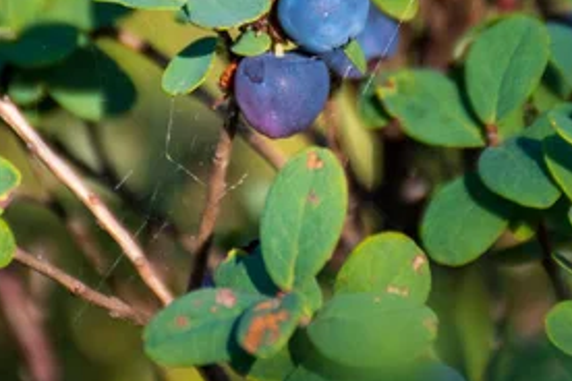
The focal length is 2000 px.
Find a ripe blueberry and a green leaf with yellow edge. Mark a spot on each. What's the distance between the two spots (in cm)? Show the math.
Ripe blueberry: pixel (324, 11), depth ≈ 19.5 cm
Green leaf with yellow edge: pixel (303, 216), depth ≈ 19.6 cm
Offset in the image plane ≈ 2.0 cm
Depth offset = 19.6 − 19.5 = 0.1 cm
Total distance = √(offset in the image plane² + depth offset²) = √(2.0² + 0.1²) = 2.0 cm
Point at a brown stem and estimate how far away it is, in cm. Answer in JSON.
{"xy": [30, 141], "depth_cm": 20.4}
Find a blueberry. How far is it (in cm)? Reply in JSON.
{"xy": [280, 92], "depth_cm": 19.7}
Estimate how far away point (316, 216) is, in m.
0.196
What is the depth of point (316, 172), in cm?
19.7
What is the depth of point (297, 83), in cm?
19.8
